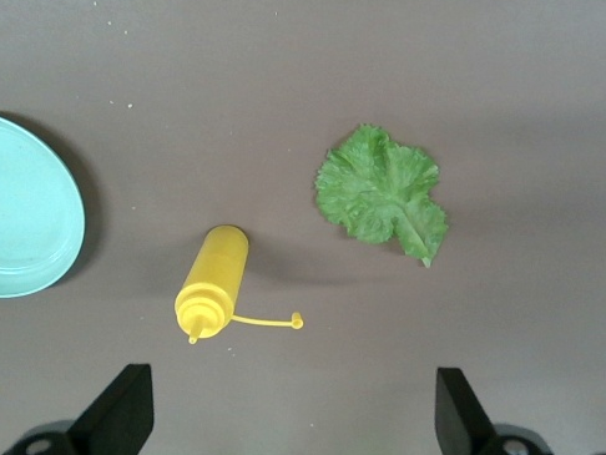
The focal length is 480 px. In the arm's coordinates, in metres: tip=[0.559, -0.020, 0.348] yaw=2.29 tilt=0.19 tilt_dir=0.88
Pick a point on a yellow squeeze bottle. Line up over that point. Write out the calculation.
Yellow squeeze bottle: pixel (207, 297)
Spot straight below the gripper: (306, 159)
Gap right in the picture ≈ -0.078 m
Gap up in the picture ≈ -0.077 m
Picture right, in the arm's axes = (cos(yaw), sin(yaw)) = (cos(2.29), sin(2.29)) = (-0.659, 0.752)
Picture up, in the arm's axes = (-sin(yaw), cos(yaw)) = (-0.752, -0.659)
Move = gap right × picture right + gap up × picture up = -0.078 × (-0.659, 0.752) + (-0.077) × (-0.752, -0.659) = (0.109, -0.008) m
Goal = tip + move = (0.559, -0.020) + (0.109, -0.008) = (0.668, -0.028) m
Distance to move = √(0.109² + (-0.008)²) = 0.109 m
Lined up before the move (within 0.02 m)? 0.109 ≥ 0.02, so no
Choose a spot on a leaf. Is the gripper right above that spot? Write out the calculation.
Leaf: pixel (375, 181)
Spot straight below the gripper: (306, 159)
Gap right in the picture ≈ 0.071 m
Gap up in the picture ≈ -0.021 m
Picture right, in the arm's axes = (cos(yaw), sin(yaw)) = (cos(2.29), sin(2.29)) = (-0.659, 0.752)
Picture up, in the arm's axes = (-sin(yaw), cos(yaw)) = (-0.752, -0.659)
Move = gap right × picture right + gap up × picture up = 0.071 × (-0.659, 0.752) + (-0.021) × (-0.752, -0.659) = (-0.031, 0.067) m
Goal = tip + move = (0.559, -0.020) + (-0.031, 0.067) = (0.528, 0.047) m
Distance to move = √((-0.031)² + 0.067²) = 0.074 m
Lined up (within 0.02 m)? 0.074 ≥ 0.02, so no
